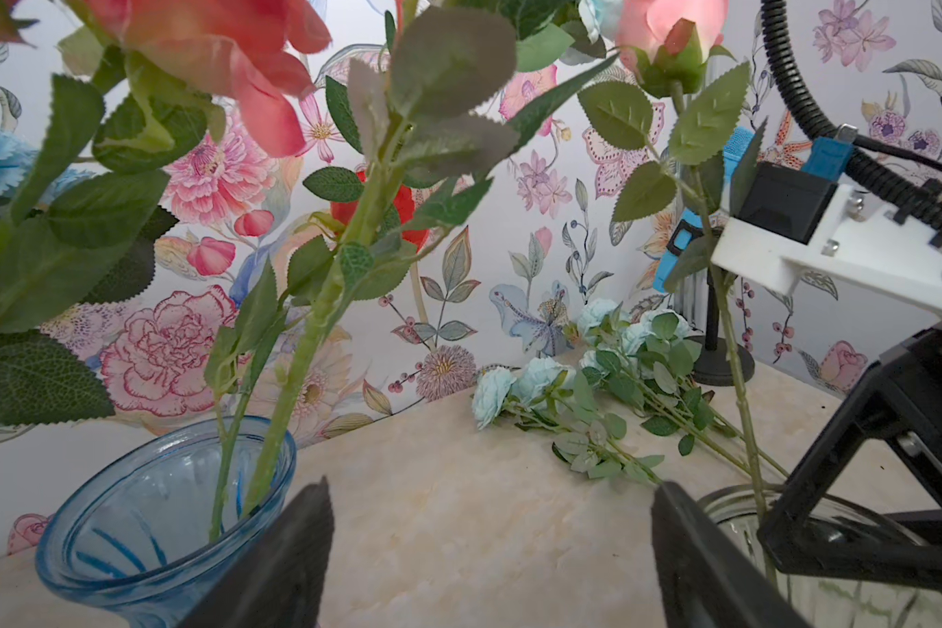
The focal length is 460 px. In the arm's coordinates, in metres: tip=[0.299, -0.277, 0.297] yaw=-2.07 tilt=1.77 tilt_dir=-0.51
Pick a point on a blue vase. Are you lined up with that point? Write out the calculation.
Blue vase: at (127, 558)
Where the gripper would land if lowered straight down: below the picture
Error right in the picture ≈ -0.176 m
Error up in the picture ≈ 0.092 m
Picture right, in the arm's axes = (cos(yaw), sin(yaw)) = (cos(-2.07), sin(-2.07)) = (-0.479, -0.878)
Picture up, in the arm's axes = (-sin(yaw), cos(yaw)) = (0.878, -0.479)
Move = error right × picture right + error up × picture up = -0.176 × (-0.479, -0.878) + 0.092 × (0.878, -0.479) = (0.165, 0.110) m
Target = tip + move = (0.299, -0.277) + (0.165, 0.110) = (0.464, -0.167) m
Distance to move = √(0.165² + 0.110²) = 0.198 m
Lined up (within 0.02 m)? 0.198 ≥ 0.02, so no
